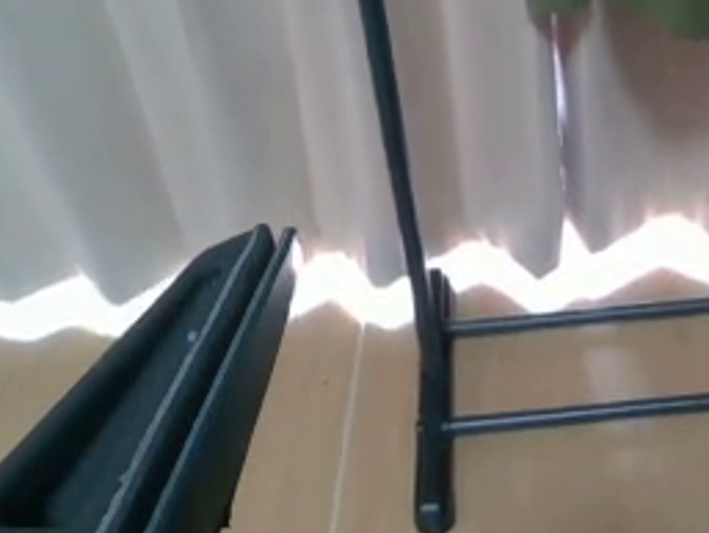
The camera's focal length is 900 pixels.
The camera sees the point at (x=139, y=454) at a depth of 0.150 m.
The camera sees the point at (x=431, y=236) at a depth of 1.196 m.
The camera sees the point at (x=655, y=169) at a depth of 1.088 m.
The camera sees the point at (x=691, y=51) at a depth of 0.966 m.
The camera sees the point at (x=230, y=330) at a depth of 0.180 m.
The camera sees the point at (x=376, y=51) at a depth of 0.840 m.
